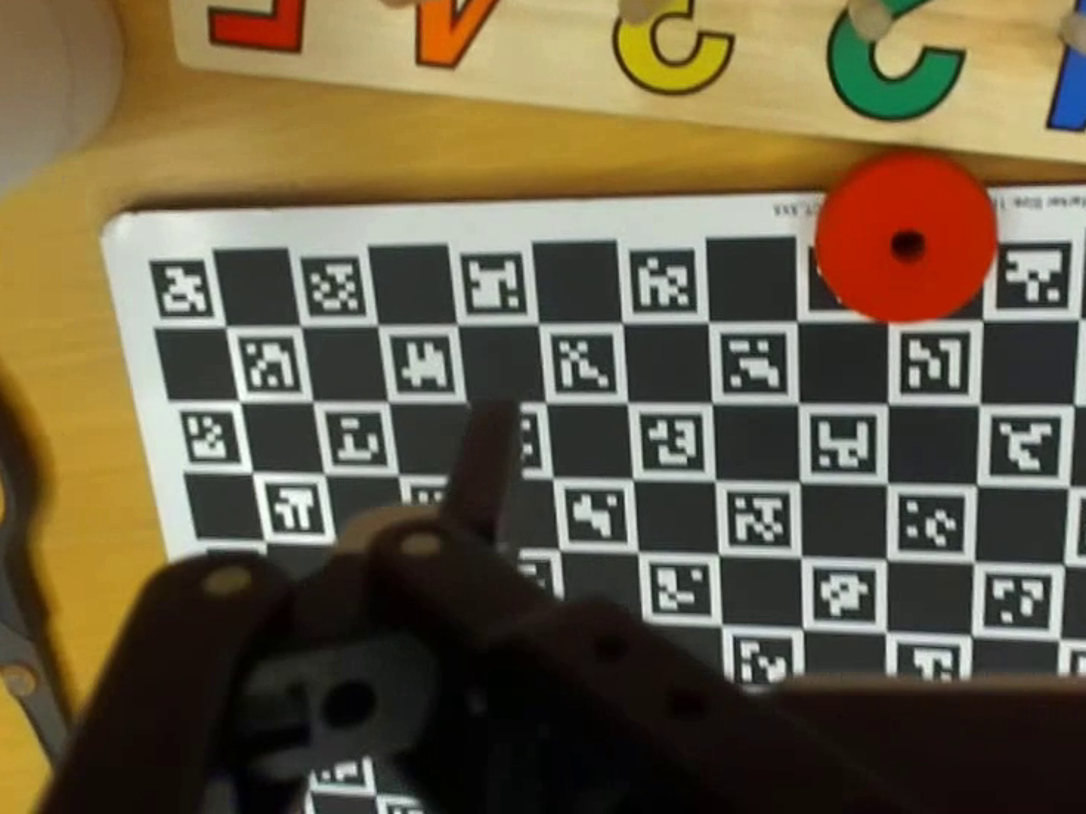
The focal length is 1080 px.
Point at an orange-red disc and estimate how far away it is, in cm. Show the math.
Location: (905, 220)
Endpoints: (816, 237), (996, 237)
Span in the image = 996 - 816 = 180 px
Actual span: about 3.6 cm
Distance = focal length * actual span / span in the image = 1080 * 3.6 / 180 = 21.6 cm
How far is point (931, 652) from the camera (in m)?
0.265
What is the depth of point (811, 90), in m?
0.222
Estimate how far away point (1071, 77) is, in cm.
21.3
